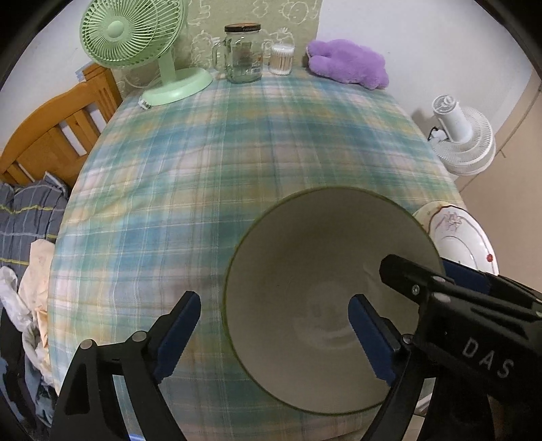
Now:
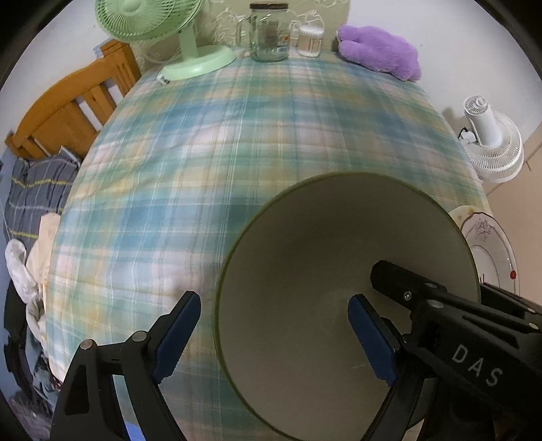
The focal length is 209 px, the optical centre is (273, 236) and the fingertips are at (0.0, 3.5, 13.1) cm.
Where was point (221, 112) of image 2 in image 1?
[203, 136]
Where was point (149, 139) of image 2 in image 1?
[137, 164]
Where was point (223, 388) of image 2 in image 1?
[230, 389]
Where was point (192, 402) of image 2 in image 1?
[201, 407]
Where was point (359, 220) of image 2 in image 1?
[332, 227]
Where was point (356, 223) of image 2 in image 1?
[329, 229]
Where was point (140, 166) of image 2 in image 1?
[131, 191]
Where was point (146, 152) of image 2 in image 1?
[136, 177]
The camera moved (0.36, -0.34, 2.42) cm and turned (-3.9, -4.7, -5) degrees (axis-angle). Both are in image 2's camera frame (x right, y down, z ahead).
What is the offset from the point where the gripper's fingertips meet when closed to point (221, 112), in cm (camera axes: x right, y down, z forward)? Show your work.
In image 1: (203, 136)
Lens distortion: too large to triangulate
Depth ~ 25.1 cm
Right of the camera ~ -7.3 cm
Down from the camera ~ -17.4 cm
Offset = (right, down, depth) - fingertips = (-7.3, -17.4, 25.1) - (0.0, 3.5, 13.1) = (-7.3, -20.9, 12.0) cm
Is that point where the fingertips would close? no
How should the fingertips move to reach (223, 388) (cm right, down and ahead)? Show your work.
In image 1: (230, 389)
Lens distortion: significant, but it mostly cancels in the depth
Without the rotation = (230, 389) rotated by (3.9, 4.7, 5) degrees = (237, 363)
Disparity in y = 363 - 388 = -25 px
Pixels from centre = 363 - 236 = 127 px
Depth = (focal length * move down - pixels from centre * move ahead) / disparity = (209 * (-0.34) - 127 * 2.42) / (-25) = (-71.06 - 307.34) / (-25) = -378.4 / (-25) = 15.1 cm
Right of the camera ~ -4.6 cm
Down from the camera ~ 14.0 cm
Offset = (right, down, depth) - fingertips = (-4.6, 14.0, 15.1) - (0.0, 3.5, 13.1) = (-4.6, 10.5, 2.0) cm
Is that point where the fingertips would close? no
